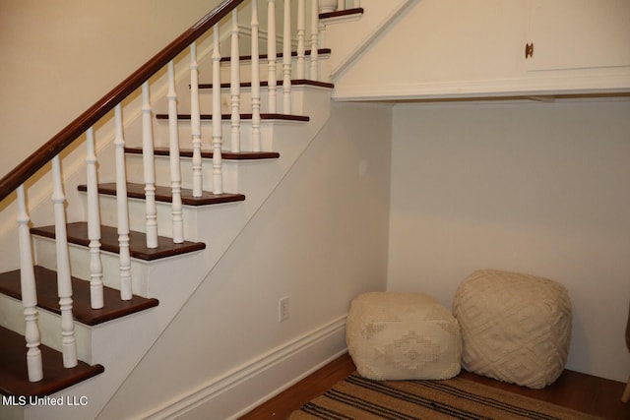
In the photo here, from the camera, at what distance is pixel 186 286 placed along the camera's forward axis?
2.05 metres

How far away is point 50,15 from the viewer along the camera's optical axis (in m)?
2.36

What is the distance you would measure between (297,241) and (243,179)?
589 millimetres

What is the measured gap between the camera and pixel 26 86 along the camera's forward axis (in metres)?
2.31

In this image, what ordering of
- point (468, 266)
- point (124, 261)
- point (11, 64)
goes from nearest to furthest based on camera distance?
1. point (124, 261)
2. point (11, 64)
3. point (468, 266)

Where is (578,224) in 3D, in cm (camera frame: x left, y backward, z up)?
(-153, -283, -9)

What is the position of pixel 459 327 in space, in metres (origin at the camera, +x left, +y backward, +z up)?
(-0.82, -2.77, -0.67)

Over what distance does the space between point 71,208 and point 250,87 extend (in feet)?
3.81

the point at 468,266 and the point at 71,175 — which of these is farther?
the point at 468,266

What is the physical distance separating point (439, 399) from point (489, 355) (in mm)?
419

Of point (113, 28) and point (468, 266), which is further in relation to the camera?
point (468, 266)

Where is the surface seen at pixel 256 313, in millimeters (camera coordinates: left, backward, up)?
(298, -2477, -526)

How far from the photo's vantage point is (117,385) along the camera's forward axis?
1.83m

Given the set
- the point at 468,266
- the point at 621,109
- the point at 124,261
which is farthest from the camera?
the point at 468,266

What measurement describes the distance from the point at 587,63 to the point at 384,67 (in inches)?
36.6

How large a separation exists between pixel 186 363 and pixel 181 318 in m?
0.22

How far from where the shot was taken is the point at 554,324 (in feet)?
8.46

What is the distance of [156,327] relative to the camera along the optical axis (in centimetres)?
196

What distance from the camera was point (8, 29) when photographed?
222 centimetres

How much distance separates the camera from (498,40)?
2186mm

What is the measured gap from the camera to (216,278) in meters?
2.23

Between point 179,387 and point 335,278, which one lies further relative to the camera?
point 335,278

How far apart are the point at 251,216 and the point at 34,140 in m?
1.12
